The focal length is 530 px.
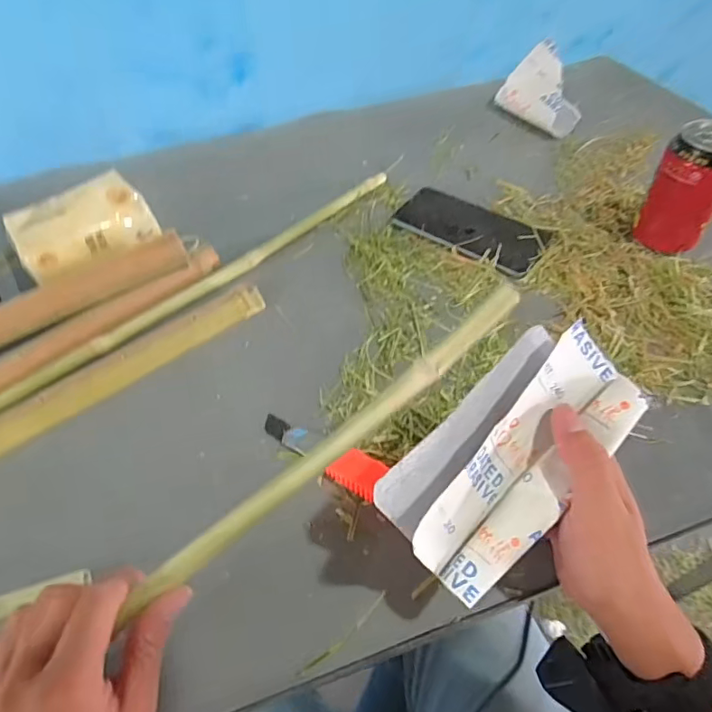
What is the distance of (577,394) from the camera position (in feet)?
1.02

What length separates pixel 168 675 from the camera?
0.31 m

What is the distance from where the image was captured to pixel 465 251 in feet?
1.78

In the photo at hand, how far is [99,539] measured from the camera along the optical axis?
0.39 metres

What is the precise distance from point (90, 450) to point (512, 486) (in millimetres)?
318

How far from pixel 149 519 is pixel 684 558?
1204mm

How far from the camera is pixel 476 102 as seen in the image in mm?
743

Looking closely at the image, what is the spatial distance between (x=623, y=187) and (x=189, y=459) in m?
0.55

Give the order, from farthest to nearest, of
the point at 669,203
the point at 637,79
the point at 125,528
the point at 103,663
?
the point at 637,79 > the point at 669,203 > the point at 125,528 > the point at 103,663

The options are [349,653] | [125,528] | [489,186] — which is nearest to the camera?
[349,653]

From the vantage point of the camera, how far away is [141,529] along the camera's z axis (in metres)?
0.40

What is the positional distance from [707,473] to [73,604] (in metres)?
0.43

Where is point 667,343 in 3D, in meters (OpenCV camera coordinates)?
(0.275, -0.011, 0.464)

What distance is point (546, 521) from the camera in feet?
0.96

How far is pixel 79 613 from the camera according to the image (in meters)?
0.28

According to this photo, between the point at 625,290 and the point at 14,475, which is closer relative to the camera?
the point at 14,475

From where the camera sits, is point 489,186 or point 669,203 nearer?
point 669,203

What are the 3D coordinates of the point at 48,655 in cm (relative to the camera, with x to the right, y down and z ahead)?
(-15.3, 14.9, 26.2)

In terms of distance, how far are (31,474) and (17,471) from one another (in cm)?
1.0

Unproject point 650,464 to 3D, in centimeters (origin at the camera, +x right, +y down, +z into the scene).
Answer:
(22.3, 8.2, 39.8)

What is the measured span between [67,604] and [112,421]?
0.571 ft

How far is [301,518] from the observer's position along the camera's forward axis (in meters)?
0.38

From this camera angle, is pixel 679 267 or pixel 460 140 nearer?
pixel 679 267
